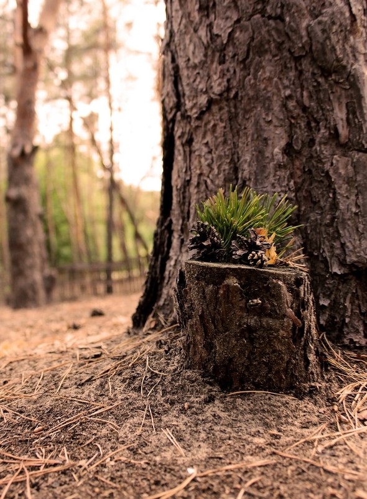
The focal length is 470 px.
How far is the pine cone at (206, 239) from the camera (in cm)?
50.3
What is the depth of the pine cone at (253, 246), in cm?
47.8
